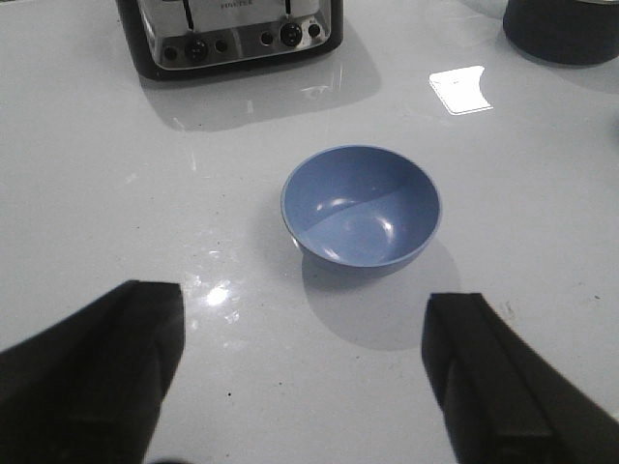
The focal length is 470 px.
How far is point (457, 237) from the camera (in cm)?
43.5
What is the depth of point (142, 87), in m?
0.593
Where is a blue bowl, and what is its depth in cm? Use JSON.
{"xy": [362, 208], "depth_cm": 45.6}
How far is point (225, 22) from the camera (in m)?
0.551
